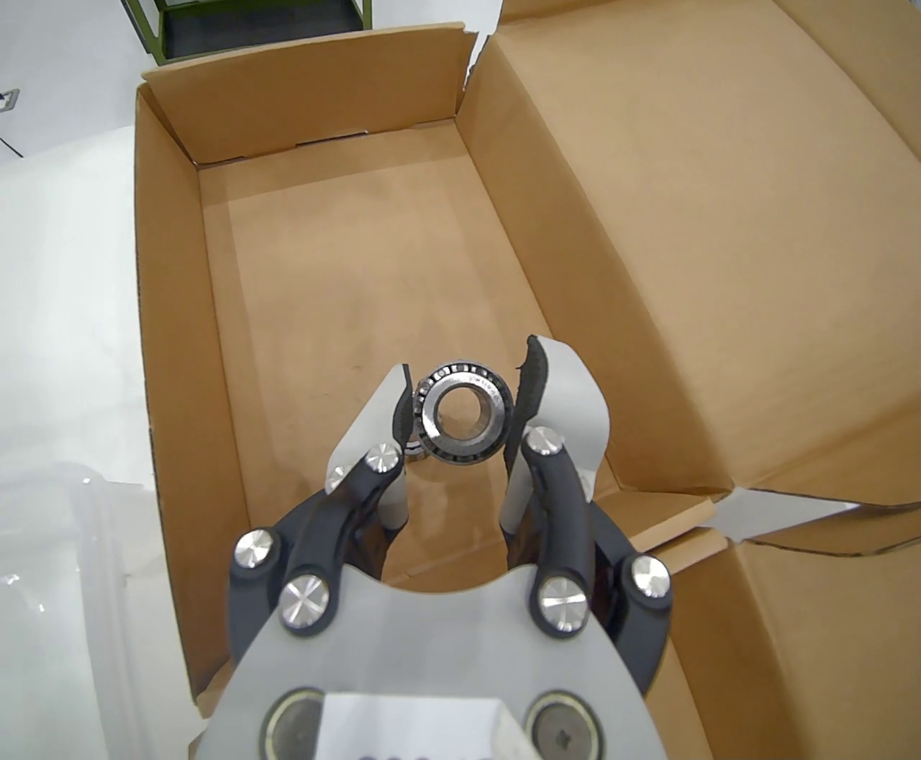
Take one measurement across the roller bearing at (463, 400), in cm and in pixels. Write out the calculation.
Real size ≈ 3.6 cm
Endpoints: (453, 464), (470, 362)
Size in the image = √((470 - 453)² + (464 - 362)²) = 103 px
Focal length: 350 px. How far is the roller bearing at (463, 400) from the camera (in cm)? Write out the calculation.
Depth = focal length · real size / size in the image = 350 · 3.6 / 103 = 12.2 cm
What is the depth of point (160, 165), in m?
0.186
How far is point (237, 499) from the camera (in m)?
0.168
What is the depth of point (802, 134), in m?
0.171
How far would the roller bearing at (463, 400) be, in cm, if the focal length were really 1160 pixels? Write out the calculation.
Depth = focal length · real size / size in the image = 1160 · 3.6 / 103 = 40.5 cm
